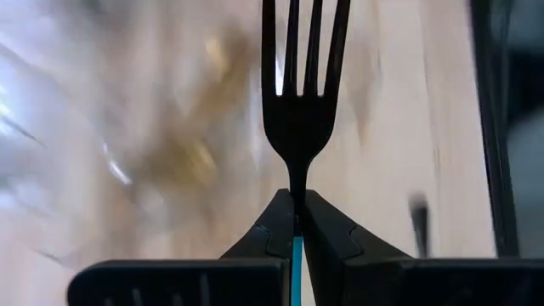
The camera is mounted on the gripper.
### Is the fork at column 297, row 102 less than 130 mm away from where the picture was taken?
yes

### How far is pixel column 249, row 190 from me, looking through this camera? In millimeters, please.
275

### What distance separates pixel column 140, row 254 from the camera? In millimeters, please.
269

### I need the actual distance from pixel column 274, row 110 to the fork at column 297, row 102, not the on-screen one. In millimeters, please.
8

